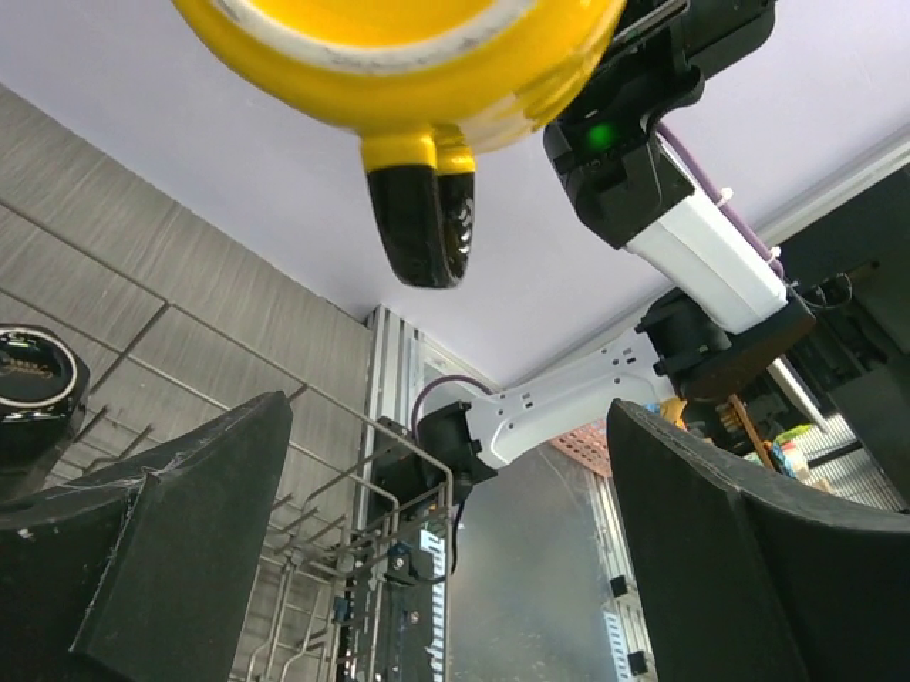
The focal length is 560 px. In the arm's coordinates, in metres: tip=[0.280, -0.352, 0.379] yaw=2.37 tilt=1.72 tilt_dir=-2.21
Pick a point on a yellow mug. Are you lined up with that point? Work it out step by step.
Yellow mug: at (441, 81)
Spot straight below the gripper: below the image
Gap right in the image ≈ -0.059 m
Gap up in the image ≈ -0.015 m (measured parallel to the ground, though from here the point appears above the landing spot)
Image right, in the arm's axes = (cos(yaw), sin(yaw)) = (cos(2.37), sin(2.37)) = (-0.717, 0.697)
Image up, in the arm's axes = (-sin(yaw), cos(yaw)) = (-0.697, -0.717)
Move = gap right × image right + gap up × image up = -0.059 × (-0.717, 0.697) + (-0.015) × (-0.697, -0.717) = (0.053, -0.030) m
Target = tip + move = (0.280, -0.352) + (0.053, -0.030) = (0.333, -0.382) m
Distance to move = √(0.053² + (-0.030)²) = 0.061 m
Lined up (within 0.02 m)? 0.061 ≥ 0.02, so no
